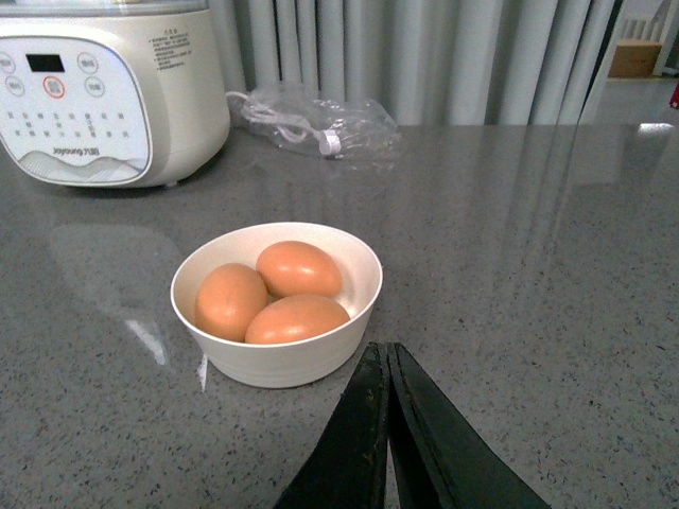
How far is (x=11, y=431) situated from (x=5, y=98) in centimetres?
30.5

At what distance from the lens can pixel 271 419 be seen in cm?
21.4

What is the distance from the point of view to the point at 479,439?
67 millimetres

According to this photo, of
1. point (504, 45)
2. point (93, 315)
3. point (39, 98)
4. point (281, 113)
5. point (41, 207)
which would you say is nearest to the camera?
point (93, 315)

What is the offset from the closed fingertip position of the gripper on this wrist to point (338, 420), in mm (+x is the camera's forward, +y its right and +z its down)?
(-28, -8, 5)

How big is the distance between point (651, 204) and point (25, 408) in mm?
532

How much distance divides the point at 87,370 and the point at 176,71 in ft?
0.927

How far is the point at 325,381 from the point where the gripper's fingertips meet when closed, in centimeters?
14.2

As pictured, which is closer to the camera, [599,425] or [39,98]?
[599,425]

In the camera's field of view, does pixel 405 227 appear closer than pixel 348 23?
Yes

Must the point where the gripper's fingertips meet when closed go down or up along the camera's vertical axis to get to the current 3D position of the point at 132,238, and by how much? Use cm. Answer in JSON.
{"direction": "up", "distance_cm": 4.2}

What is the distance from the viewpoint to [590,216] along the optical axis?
395 mm

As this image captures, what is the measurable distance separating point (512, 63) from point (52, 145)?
609mm

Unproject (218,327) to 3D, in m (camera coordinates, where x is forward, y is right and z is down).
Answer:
(0.226, -0.066, 0.036)

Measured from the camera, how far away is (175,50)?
0.385 metres

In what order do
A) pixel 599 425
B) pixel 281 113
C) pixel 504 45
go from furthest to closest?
pixel 504 45
pixel 281 113
pixel 599 425

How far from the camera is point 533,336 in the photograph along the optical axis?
26.1 cm

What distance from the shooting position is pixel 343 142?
51.9cm

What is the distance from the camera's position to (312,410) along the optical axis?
21.9cm

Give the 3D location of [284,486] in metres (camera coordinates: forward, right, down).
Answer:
(0.185, -0.025, 0.100)

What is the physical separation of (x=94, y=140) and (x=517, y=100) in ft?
1.907

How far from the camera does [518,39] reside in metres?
0.609

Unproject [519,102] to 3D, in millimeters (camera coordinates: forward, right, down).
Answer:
(651, 277, -245)

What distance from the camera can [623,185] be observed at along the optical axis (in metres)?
0.455

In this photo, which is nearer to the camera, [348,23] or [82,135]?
[82,135]

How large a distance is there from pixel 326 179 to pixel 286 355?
31.0cm

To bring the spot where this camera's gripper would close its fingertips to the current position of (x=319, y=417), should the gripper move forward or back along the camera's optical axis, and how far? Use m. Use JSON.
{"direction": "forward", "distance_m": 0.115}
